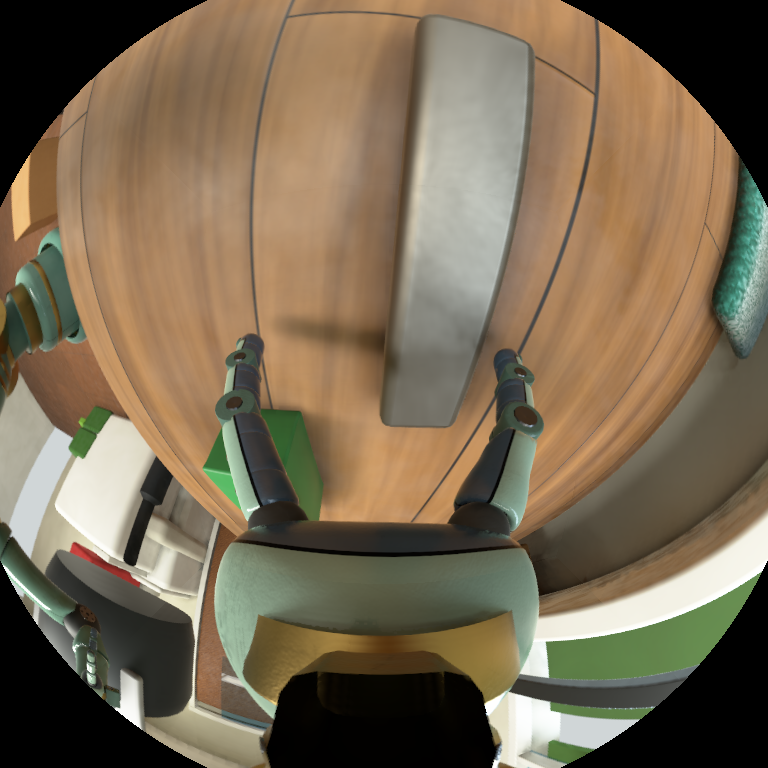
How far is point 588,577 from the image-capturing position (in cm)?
32.1

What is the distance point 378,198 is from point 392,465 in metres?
0.169

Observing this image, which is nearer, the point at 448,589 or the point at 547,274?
the point at 448,589

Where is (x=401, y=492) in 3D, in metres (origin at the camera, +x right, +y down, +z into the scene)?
(0.016, 0.099, 0.217)

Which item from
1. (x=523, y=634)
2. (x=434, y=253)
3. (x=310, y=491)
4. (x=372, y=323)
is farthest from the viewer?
(x=310, y=491)

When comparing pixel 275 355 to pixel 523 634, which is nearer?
pixel 523 634

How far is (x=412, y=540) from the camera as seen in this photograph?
31mm

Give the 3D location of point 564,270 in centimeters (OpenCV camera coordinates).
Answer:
(8.3, -5.2, 8.8)

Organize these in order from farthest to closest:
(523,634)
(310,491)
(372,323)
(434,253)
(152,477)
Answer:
(152,477)
(310,491)
(372,323)
(434,253)
(523,634)

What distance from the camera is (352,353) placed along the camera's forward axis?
11.9 centimetres

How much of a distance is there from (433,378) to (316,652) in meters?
0.098

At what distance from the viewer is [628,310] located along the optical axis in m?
0.097

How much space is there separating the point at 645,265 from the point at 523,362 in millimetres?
102

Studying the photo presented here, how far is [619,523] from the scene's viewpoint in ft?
0.997

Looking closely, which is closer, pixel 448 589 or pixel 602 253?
pixel 448 589

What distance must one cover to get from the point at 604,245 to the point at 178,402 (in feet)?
0.894

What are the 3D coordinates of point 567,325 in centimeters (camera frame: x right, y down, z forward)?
(9.6, -3.1, 10.7)

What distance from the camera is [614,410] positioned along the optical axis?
155 mm

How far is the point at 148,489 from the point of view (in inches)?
22.12

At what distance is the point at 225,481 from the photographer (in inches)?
4.35

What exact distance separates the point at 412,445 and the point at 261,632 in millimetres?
155

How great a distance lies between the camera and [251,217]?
0.075 metres

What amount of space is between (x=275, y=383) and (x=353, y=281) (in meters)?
0.071
